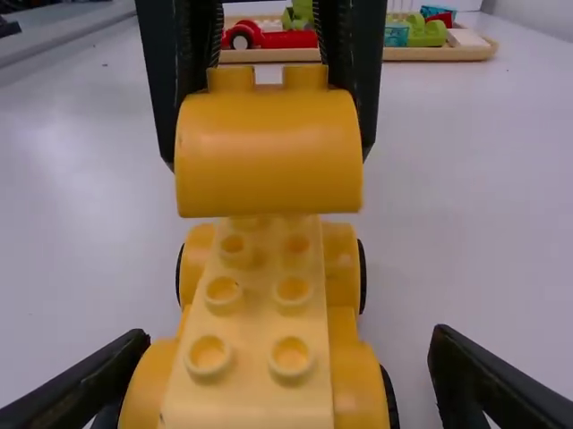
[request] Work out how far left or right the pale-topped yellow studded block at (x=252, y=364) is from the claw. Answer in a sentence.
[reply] The sideways correction needed to align the end effector with the pale-topped yellow studded block at (x=252, y=364) is 0.007 m left.
